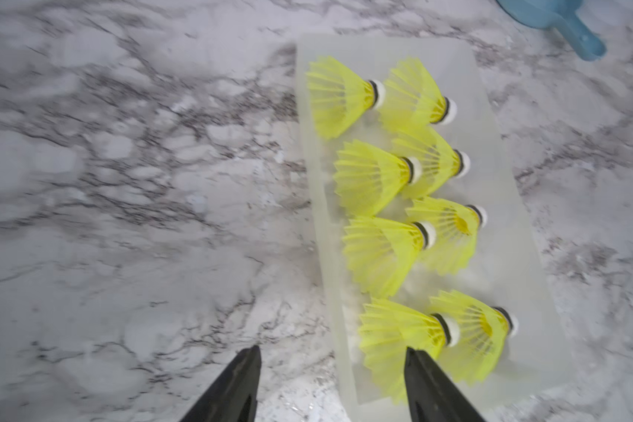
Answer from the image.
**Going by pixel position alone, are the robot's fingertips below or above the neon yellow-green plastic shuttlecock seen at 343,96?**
below

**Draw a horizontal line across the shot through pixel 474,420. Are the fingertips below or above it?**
above

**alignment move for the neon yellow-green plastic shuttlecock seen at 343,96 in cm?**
right: 1.1 centimetres, up: 7.8 centimetres

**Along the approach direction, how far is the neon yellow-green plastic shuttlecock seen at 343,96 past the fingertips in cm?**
approx. 16.7 centimetres

